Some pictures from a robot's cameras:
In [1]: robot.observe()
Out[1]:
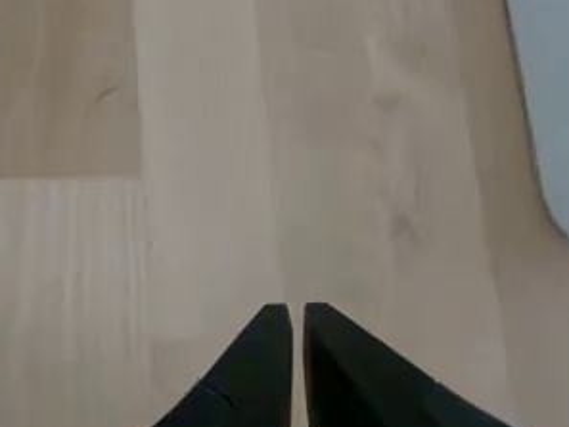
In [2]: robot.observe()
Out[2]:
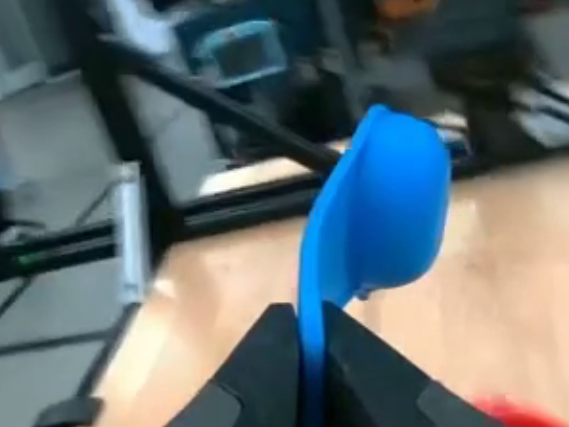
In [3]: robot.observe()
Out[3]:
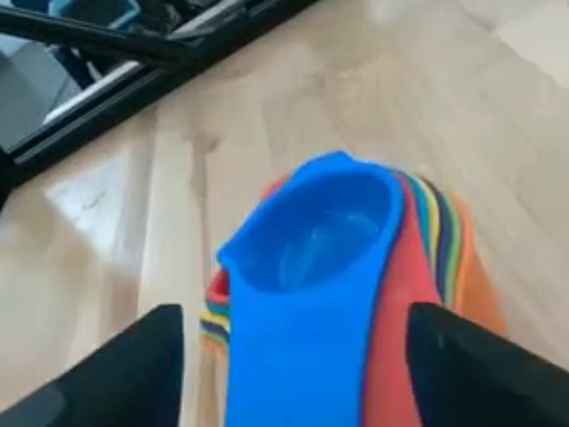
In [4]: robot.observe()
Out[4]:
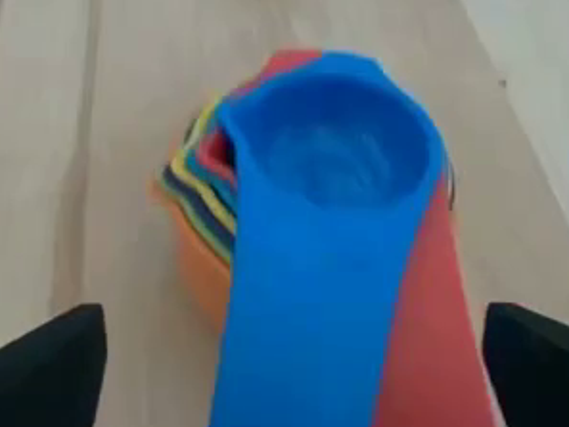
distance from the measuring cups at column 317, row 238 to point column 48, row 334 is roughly 0.067 meters
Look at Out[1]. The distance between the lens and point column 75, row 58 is 0.190 meters.
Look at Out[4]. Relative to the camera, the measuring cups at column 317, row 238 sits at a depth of 0.139 meters.
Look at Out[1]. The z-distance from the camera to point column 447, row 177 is 0.252 meters.
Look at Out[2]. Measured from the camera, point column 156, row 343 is 0.524 meters away.
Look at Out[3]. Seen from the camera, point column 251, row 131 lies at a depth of 0.411 meters.
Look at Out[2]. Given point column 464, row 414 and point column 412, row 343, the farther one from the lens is point column 412, row 343.
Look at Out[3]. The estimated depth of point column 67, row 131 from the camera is 0.577 meters.
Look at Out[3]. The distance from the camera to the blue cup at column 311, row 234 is 0.193 meters.
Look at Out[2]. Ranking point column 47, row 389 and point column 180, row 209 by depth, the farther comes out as point column 47, row 389.
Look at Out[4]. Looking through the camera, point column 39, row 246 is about 0.213 meters away.
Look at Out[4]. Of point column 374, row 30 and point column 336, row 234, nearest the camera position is point column 336, row 234.
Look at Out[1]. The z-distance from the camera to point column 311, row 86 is 0.230 meters.
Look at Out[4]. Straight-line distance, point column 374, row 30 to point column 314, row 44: 0.033 meters.
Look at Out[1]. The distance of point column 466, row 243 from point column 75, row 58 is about 0.159 meters.
